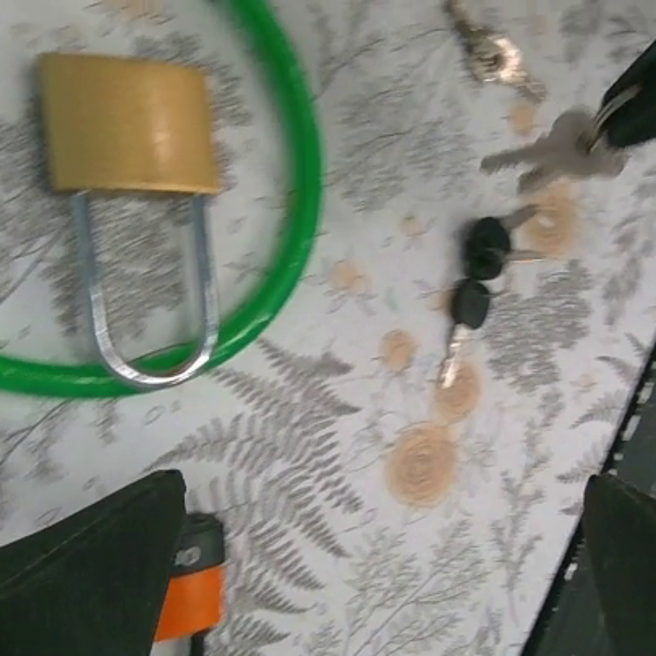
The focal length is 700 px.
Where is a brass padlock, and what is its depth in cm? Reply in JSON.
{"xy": [125, 106], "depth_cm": 23.7}
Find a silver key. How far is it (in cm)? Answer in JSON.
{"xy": [493, 52], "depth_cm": 33.8}
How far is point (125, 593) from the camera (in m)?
0.117
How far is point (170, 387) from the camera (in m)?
0.263
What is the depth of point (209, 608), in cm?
26.5
